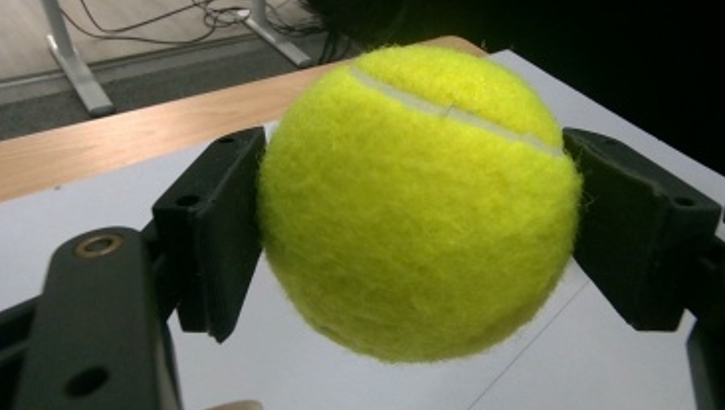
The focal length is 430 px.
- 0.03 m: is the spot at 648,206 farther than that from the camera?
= yes
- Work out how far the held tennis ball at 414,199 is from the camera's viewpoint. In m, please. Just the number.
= 0.075
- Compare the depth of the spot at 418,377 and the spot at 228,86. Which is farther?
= spot at 228,86
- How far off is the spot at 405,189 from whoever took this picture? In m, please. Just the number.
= 0.075
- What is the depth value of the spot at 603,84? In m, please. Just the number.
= 1.027
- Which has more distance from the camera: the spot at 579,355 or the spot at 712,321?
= spot at 579,355
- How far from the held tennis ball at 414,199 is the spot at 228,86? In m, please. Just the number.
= 1.777
